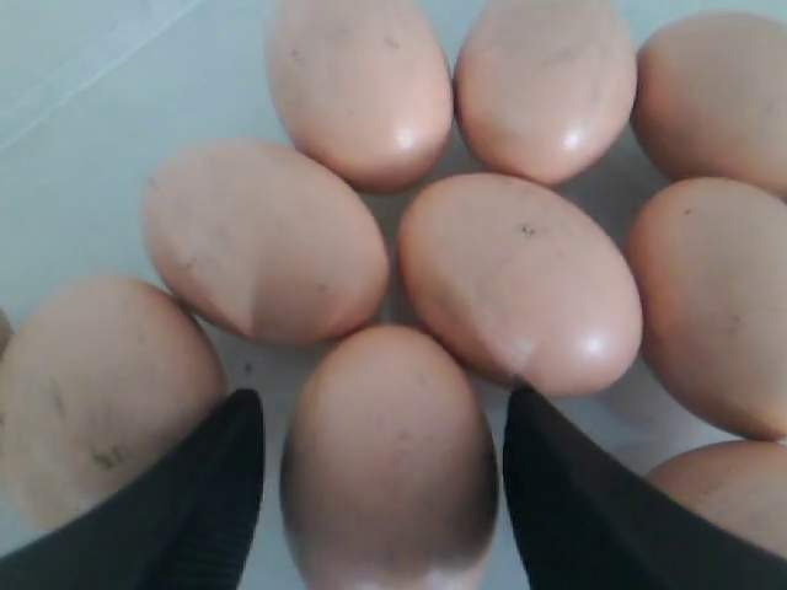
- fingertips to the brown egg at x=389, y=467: 2.4 centimetres.
